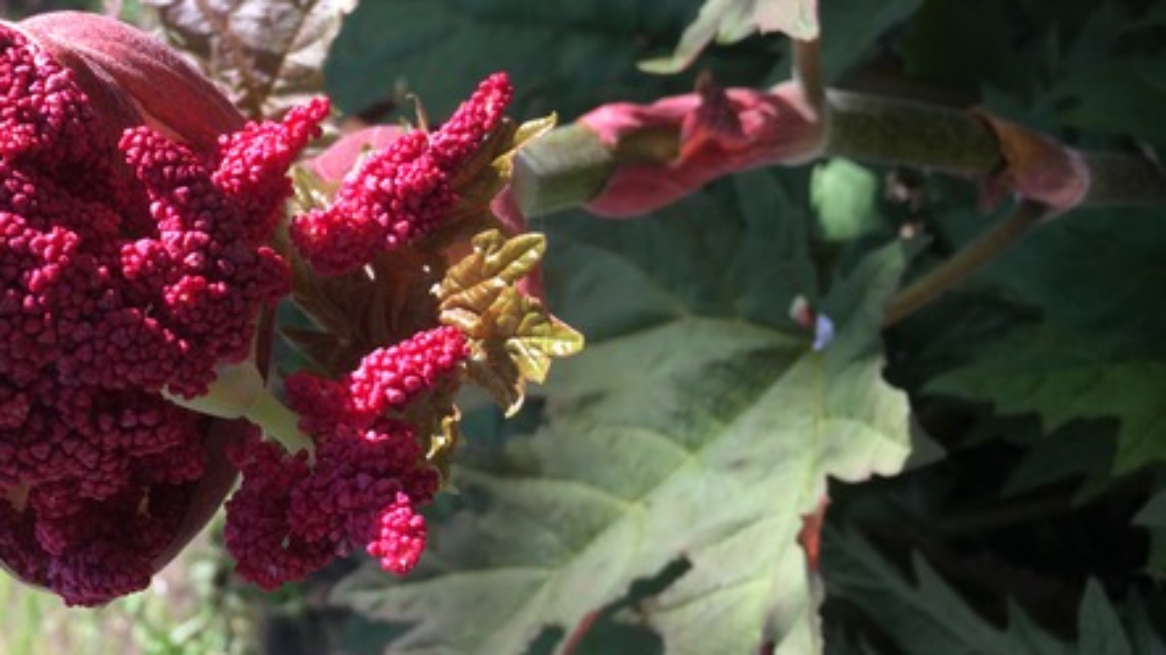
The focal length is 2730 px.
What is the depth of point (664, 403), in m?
0.788
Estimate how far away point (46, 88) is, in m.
0.589
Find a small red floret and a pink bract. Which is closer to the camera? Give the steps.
Small red floret: at (343, 469), depth ≈ 58.1 cm
Pink bract: at (701, 143), depth ≈ 70.8 cm
Compare the depths: 58.1 < 70.8
Closer: small red floret
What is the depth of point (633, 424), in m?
0.788
